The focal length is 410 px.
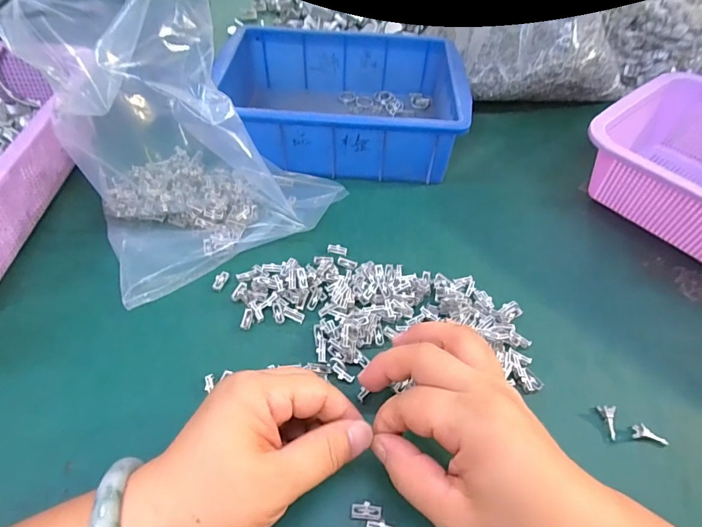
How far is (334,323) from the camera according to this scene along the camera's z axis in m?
0.301

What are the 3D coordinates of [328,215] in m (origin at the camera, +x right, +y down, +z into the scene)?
(-0.020, -0.043, 0.369)

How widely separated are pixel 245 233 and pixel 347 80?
0.831 feet

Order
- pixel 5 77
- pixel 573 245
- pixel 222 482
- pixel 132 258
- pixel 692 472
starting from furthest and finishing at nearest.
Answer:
pixel 5 77 > pixel 573 245 > pixel 132 258 > pixel 692 472 > pixel 222 482

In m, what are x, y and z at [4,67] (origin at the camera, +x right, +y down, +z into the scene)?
(-0.338, -0.191, 0.399)

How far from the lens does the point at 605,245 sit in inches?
14.29

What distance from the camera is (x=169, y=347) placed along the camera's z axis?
29.2 centimetres

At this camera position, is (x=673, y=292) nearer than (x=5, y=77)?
Yes

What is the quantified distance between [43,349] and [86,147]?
17.1 centimetres

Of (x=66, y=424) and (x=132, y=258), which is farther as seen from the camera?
(x=132, y=258)

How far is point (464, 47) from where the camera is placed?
456mm

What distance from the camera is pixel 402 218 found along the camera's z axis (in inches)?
15.06

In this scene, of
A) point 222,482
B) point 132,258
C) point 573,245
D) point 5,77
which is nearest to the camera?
point 222,482

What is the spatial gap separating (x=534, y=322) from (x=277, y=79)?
40.2 cm

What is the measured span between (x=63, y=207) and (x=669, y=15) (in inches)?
26.72

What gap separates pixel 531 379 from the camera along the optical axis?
0.912 feet

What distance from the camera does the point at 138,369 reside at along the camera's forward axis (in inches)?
11.05

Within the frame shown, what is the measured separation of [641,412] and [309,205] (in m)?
0.293

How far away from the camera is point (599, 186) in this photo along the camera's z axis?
37.9 cm

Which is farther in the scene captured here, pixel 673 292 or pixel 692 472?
pixel 673 292

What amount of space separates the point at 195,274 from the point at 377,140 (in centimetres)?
19.7

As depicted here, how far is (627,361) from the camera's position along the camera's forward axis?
297 millimetres

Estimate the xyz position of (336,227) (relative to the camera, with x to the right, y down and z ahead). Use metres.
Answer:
(-0.013, -0.032, 0.364)
